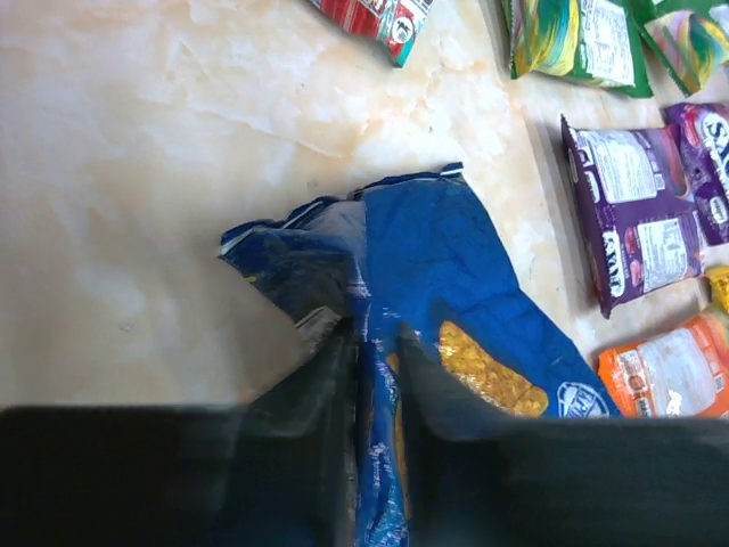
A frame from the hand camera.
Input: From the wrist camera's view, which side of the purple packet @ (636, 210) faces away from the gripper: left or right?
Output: Right
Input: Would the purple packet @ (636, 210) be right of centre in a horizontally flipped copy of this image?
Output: No
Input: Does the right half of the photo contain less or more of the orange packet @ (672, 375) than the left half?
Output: More
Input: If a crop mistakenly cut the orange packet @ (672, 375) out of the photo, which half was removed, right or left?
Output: Right
